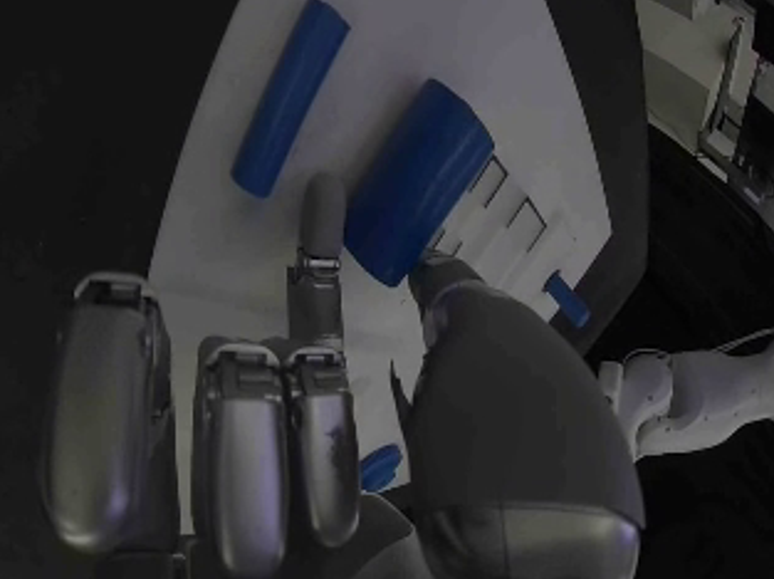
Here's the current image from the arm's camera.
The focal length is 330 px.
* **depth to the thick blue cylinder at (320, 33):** 0.081 meters
